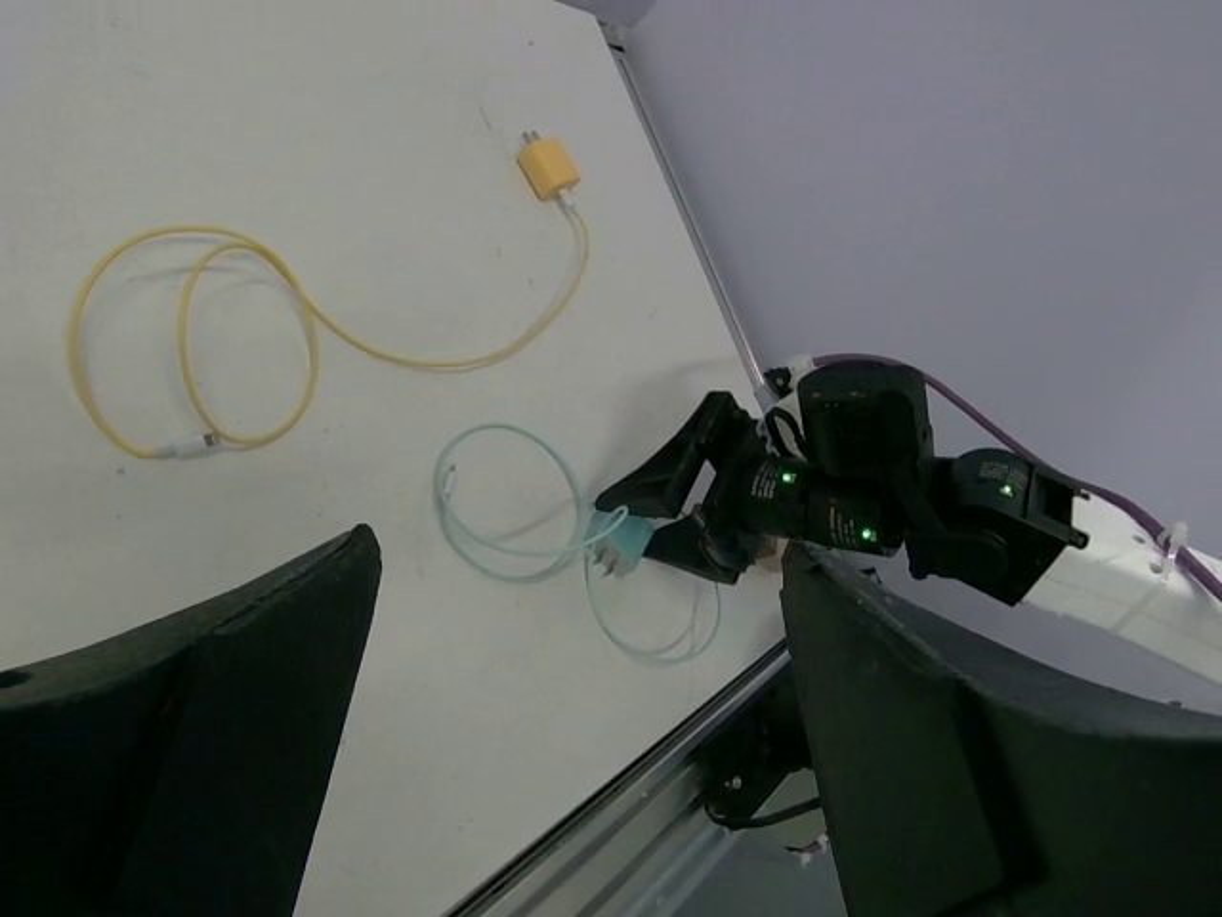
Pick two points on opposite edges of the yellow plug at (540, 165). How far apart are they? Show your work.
True span ≈ 4.4 cm
Endpoints: (526, 174), (567, 149)
Span in pixels = √((567 - 526)² + (174 - 149)²) = 48 px
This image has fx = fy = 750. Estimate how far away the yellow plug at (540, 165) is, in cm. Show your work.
Distance from the camera = focal length × true span / span in pixels = 750 × 4.4 / 48 = 68.8 cm
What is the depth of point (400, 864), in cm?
40.2
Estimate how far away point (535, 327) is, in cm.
61.1
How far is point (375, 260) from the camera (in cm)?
52.1
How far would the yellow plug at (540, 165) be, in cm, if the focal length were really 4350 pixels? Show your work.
Distance from the camera = focal length × true span / span in pixels = 4350 × 4.4 / 48 = 398.8 cm
